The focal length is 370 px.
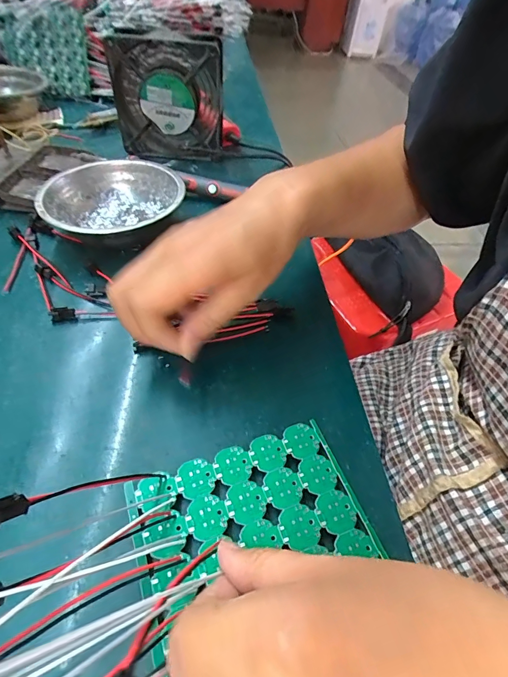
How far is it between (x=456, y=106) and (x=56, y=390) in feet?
1.06

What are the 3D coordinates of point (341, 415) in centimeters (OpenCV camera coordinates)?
(6.0, 5.2, 25.1)

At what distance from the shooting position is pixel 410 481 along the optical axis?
266mm

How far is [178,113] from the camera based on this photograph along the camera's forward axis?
42.4 cm

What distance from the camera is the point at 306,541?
0.19 m

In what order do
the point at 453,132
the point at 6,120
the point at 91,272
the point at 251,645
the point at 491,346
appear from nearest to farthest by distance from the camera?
the point at 251,645
the point at 491,346
the point at 453,132
the point at 91,272
the point at 6,120

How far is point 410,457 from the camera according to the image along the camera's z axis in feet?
0.89

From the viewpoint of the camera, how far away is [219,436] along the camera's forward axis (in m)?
0.24

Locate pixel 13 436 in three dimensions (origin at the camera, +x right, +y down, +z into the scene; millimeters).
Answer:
(-147, 60, 226)

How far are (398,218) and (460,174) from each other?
0.07 metres

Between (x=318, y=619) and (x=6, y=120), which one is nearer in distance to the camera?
(x=318, y=619)

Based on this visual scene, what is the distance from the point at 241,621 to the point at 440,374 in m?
0.24

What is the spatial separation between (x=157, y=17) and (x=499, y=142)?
74.5cm

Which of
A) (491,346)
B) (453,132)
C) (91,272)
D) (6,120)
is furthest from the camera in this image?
(6,120)

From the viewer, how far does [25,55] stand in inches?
21.41

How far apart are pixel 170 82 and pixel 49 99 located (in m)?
0.26

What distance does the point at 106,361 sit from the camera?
0.27 meters

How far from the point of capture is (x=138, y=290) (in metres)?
0.21

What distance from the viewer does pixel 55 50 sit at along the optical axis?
53.6 cm

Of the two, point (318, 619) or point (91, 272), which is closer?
point (318, 619)

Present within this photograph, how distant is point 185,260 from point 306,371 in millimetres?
124

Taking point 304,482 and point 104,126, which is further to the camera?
point 104,126

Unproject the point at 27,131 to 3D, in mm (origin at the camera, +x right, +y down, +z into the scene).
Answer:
(-295, -270, 482)
